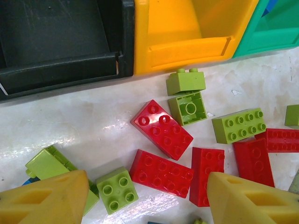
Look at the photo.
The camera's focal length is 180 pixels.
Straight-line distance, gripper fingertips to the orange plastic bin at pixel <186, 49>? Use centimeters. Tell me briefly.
The orange plastic bin at pixel <186, 49> sits 13.8 cm from the gripper's fingertips.

